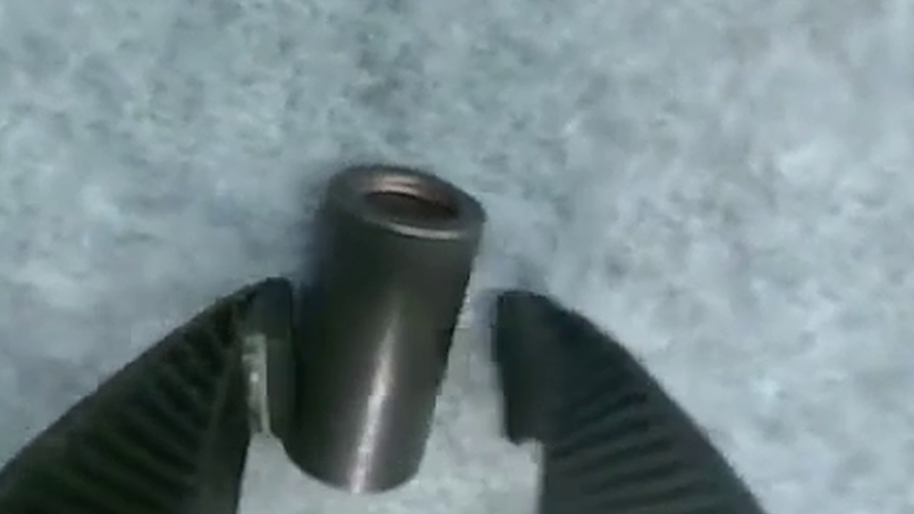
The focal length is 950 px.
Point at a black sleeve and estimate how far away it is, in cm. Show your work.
Pixel: (379, 337)
Opposite edges: (325, 480), (411, 170)
Apparent size = √((411 − 325)² + (480 − 170)²) = 322 px
Real size ≈ 3.8 cm
Distance from the camera = focal length × real size / apparent size = 950 × 3.8 / 322 = 11.2 cm
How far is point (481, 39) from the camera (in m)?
0.11
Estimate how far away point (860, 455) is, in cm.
13.5
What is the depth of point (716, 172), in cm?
11.9
